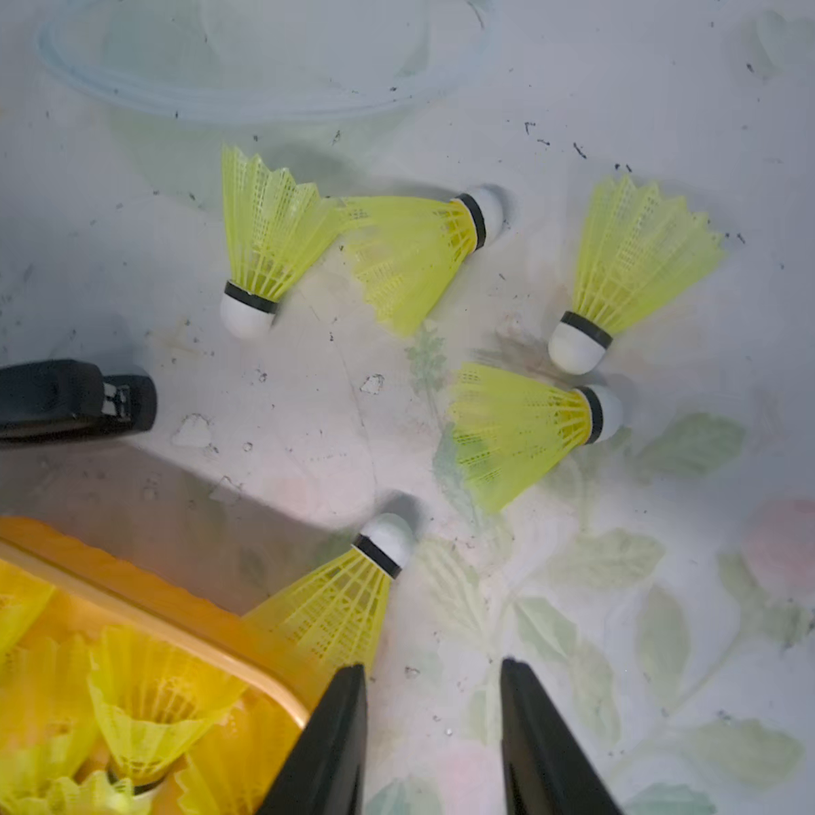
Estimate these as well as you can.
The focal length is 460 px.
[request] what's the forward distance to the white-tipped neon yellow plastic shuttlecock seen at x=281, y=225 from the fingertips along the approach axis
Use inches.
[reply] 7.1 in.
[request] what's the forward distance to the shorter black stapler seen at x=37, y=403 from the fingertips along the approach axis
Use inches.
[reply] 5.1 in.
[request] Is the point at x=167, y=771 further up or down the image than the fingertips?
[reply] Down.
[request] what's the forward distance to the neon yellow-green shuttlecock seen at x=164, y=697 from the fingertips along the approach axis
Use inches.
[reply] 2.3 in.
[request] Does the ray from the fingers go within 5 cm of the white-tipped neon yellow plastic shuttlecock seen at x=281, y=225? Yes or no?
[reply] No.
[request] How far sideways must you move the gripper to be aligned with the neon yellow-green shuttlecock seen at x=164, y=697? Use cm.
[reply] 10.7 cm left.
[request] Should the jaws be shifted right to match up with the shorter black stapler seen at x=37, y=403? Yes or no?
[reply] No.
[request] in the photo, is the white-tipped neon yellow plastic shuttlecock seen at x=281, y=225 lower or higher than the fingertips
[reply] Higher.
